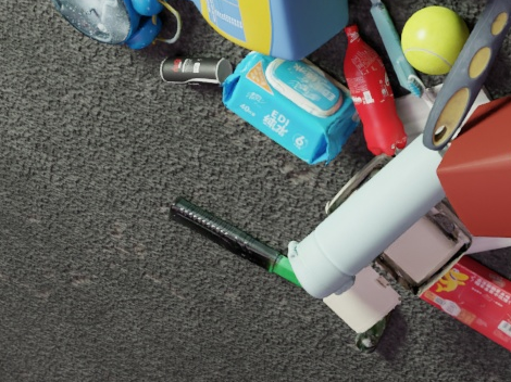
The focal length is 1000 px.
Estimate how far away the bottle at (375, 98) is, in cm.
103.0
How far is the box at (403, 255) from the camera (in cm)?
112.7
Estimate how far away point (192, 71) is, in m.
1.12
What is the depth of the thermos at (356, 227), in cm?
104.0
